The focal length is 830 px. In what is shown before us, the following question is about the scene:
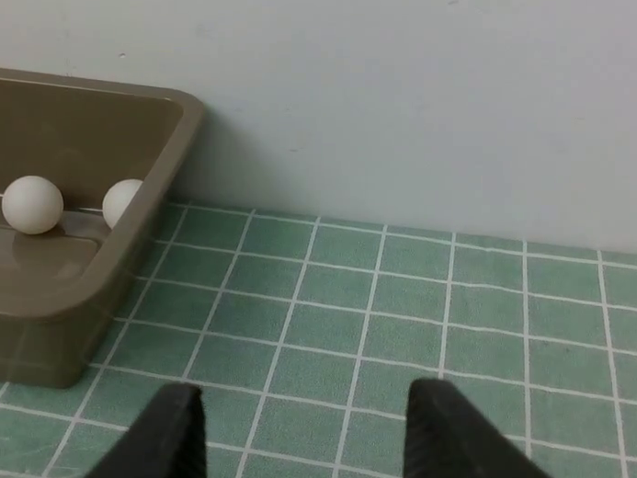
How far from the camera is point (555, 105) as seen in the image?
529 mm

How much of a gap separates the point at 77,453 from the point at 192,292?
0.455ft

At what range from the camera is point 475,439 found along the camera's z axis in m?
0.10

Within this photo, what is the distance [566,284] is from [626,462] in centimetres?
14.3

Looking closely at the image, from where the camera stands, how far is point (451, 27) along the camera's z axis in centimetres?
50.7

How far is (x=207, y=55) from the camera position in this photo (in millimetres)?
550

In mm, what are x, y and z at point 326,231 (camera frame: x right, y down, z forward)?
(6, -6, 603)

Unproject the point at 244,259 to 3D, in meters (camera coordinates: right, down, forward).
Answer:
(-0.051, 0.014, 0.572)

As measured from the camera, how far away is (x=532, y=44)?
0.51m

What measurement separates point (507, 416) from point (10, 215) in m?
0.35

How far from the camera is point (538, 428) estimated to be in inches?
18.27

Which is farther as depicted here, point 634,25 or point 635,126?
point 635,126

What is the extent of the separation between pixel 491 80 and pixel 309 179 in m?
0.15

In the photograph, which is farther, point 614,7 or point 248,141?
point 248,141

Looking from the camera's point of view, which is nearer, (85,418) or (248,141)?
(85,418)

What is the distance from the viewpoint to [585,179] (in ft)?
1.84

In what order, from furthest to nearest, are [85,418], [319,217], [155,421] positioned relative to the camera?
1. [319,217]
2. [85,418]
3. [155,421]

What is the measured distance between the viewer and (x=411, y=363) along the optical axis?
50.0 centimetres

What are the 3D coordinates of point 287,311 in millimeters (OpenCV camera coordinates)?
(-20, 46, 532)

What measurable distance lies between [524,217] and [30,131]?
1.153ft

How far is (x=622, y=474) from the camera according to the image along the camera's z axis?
17.41 inches

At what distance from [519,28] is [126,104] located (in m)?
0.26

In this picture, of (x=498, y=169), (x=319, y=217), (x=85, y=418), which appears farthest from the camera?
(x=319, y=217)
